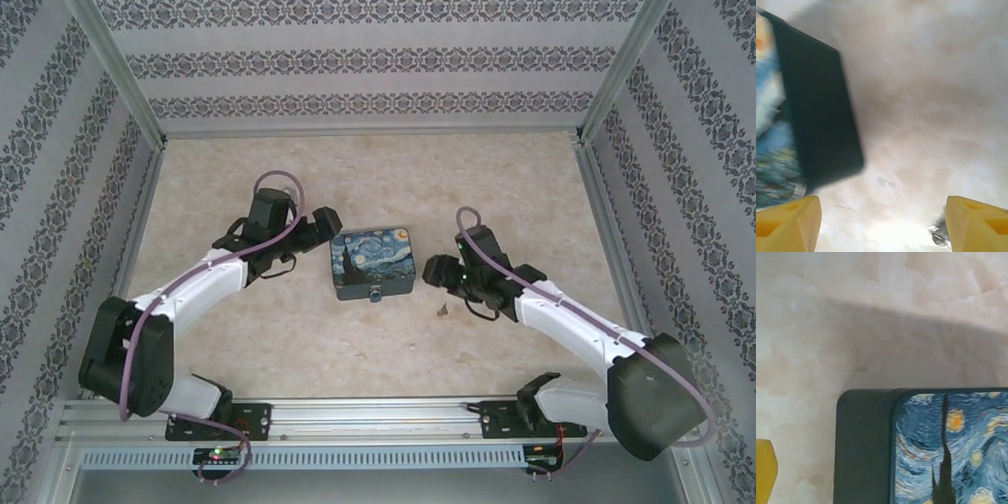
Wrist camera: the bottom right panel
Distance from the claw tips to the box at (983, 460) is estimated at 3.7 in.
